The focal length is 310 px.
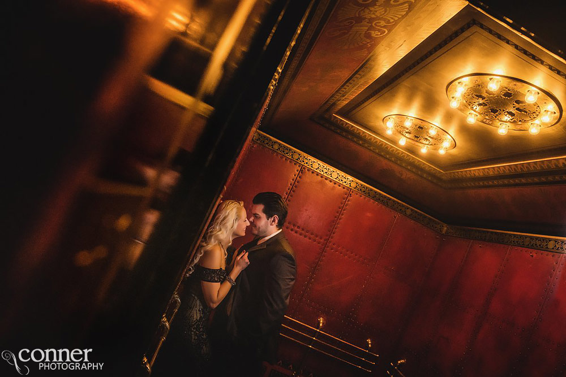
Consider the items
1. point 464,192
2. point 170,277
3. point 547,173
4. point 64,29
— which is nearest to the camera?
point 64,29

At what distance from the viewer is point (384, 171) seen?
6.24 metres

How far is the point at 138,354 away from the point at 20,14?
57 centimetres

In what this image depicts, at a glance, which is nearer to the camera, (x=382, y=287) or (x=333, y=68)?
(x=333, y=68)

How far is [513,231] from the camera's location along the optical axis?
557 cm

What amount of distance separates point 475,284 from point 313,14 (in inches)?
225

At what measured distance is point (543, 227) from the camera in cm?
509

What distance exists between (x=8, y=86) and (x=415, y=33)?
3.05 m

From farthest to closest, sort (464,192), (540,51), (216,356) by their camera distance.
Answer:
(464,192), (216,356), (540,51)

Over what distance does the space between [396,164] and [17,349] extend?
6118 millimetres

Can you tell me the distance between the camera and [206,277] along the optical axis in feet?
9.64

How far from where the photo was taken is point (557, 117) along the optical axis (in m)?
3.08

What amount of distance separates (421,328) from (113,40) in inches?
291

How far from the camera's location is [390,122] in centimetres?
459

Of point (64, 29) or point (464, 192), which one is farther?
point (464, 192)

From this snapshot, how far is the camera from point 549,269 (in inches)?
187

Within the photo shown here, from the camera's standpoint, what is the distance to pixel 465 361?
5.29 meters

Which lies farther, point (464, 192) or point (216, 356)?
point (464, 192)

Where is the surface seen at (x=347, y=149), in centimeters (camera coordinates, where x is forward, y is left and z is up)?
(590, -122, 74)

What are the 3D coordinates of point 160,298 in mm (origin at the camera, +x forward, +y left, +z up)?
(608, 241, -216)

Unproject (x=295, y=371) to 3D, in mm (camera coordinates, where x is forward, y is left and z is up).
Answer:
(5555, -228, -3290)

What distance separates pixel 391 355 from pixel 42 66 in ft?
25.1

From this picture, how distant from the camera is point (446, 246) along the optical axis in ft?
22.4
